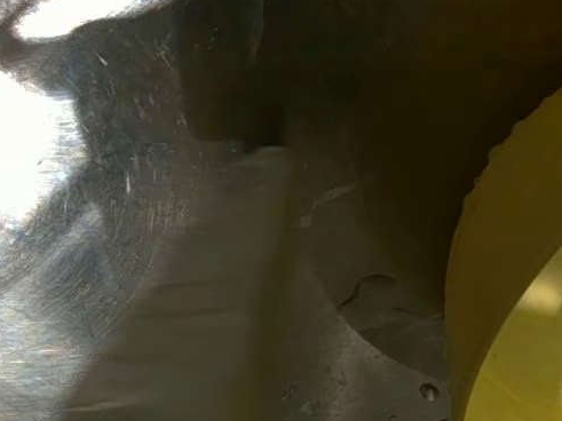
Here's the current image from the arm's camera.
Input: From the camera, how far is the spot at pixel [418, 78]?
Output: 5.4 in.
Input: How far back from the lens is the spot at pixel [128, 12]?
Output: It's 5.0 in away.
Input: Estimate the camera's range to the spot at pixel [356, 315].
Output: Maybe 6.3 in.
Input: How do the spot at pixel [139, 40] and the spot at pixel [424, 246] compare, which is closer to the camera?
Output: The spot at pixel [139, 40] is closest.
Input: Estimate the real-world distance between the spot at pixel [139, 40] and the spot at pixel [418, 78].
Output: Roughly 2.0 in in a straight line.
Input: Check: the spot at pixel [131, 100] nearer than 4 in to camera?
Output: nope
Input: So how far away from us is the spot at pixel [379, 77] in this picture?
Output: Looks like 5.4 in.
